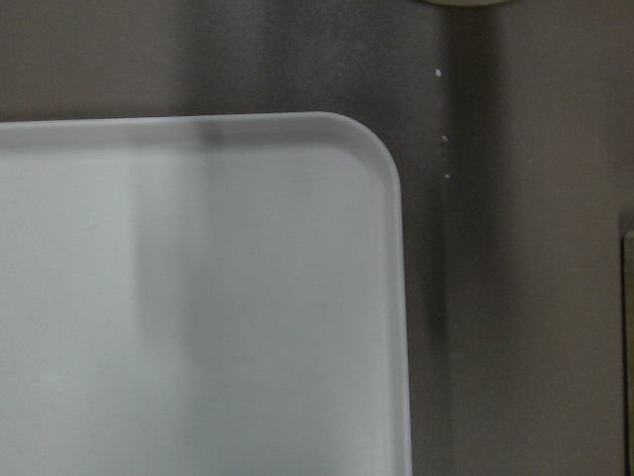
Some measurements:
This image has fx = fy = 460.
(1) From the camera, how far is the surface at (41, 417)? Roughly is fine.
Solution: 0.20 meters.
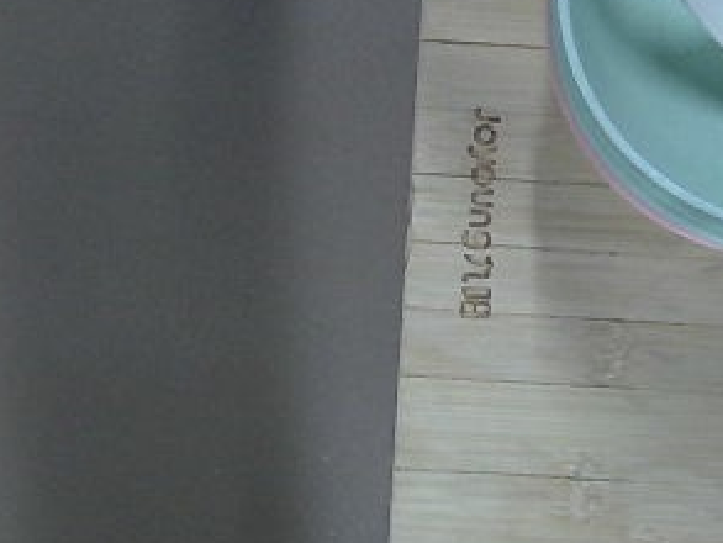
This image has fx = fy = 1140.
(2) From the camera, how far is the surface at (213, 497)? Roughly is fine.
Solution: 0.40 meters.
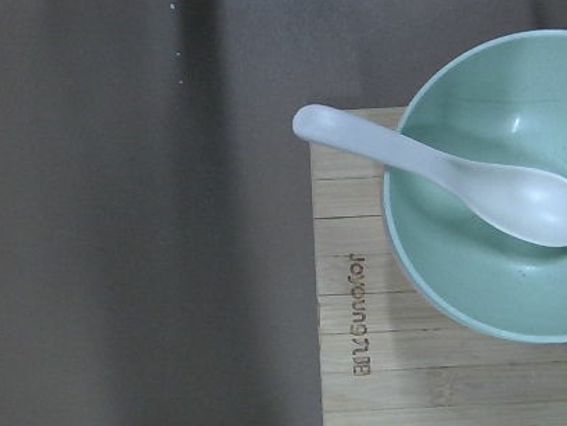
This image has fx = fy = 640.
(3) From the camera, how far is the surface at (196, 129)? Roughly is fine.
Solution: 0.40 meters.
